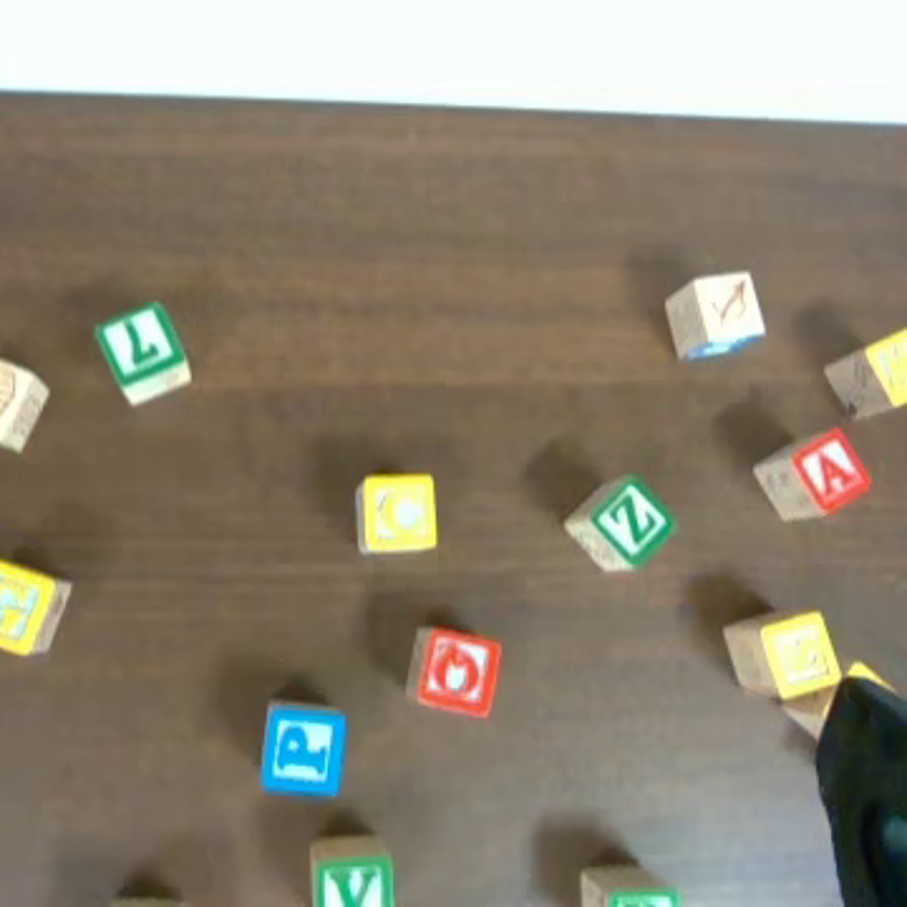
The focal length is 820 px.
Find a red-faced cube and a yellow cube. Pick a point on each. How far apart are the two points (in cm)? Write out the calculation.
Red-faced cube: at (452, 684), depth: about 33.7 cm
Yellow cube: at (396, 512), depth: about 34.8 cm
Offset across the image: about 7.3 cm
Depth offset = 34.8 - 33.7 = 1.1 cm
Total distance = sqrt(offset across the image^2 + depth offset^2) = sqrt(7.3^2 + 1.1^2) = 7.4 cm
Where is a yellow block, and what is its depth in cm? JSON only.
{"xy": [8, 593], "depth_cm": 32.5}
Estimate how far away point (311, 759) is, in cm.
32.4
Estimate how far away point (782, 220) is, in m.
0.436
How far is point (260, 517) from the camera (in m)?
0.373
